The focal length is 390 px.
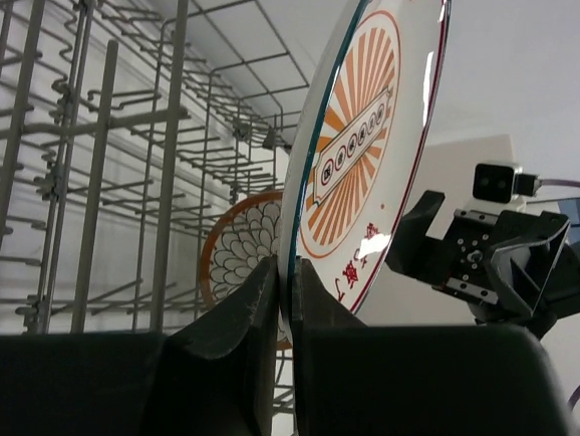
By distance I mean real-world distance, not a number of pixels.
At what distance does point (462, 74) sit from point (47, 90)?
0.712m

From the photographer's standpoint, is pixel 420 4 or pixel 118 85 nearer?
pixel 420 4

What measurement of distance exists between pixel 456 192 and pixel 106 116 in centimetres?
97.8

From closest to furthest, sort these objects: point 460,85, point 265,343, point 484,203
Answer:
point 265,343 → point 484,203 → point 460,85

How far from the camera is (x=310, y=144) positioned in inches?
4.47

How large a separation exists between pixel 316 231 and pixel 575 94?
2.933 feet

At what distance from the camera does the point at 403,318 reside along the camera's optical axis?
38.90 inches

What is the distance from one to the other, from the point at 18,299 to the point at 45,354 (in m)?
0.341

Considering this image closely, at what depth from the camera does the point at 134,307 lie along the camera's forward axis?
0.419 meters

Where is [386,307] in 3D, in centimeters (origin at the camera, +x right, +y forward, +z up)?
(25.5, 102.5, -23.6)

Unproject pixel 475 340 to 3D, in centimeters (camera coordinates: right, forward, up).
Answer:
(1.6, 3.2, -1.0)

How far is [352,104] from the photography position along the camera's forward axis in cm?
17.4

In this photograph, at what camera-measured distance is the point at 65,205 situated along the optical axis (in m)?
0.349

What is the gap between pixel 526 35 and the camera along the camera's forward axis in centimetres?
62.7

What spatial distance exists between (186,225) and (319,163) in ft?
1.295

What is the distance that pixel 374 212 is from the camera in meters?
0.238

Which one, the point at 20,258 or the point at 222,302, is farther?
the point at 20,258

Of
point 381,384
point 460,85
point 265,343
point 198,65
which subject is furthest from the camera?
point 460,85

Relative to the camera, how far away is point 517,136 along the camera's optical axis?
101.5cm

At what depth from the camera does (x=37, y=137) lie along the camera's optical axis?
337 mm

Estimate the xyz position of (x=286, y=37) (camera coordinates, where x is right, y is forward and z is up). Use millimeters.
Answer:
(-6, 651, 300)

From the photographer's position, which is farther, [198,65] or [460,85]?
[460,85]

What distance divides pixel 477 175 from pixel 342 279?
28.3 cm
